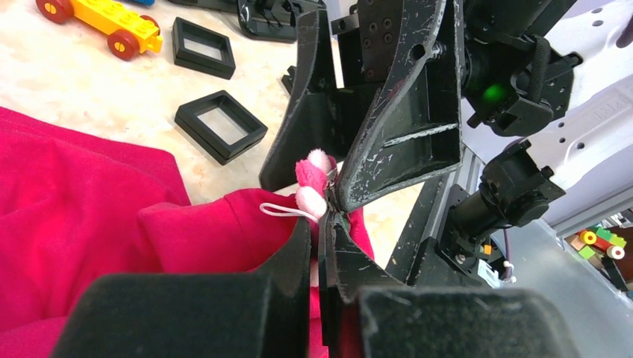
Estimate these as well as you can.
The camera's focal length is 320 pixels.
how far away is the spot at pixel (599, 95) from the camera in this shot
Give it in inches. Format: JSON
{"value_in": 14.1}

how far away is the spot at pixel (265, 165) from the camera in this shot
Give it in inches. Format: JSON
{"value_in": 7.2}

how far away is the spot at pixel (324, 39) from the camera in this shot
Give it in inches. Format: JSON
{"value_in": 8.0}

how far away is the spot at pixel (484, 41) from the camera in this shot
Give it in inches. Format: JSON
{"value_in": 8.8}

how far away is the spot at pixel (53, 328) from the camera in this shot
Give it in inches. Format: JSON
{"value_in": 6.6}

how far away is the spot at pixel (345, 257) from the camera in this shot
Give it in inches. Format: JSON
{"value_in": 3.8}

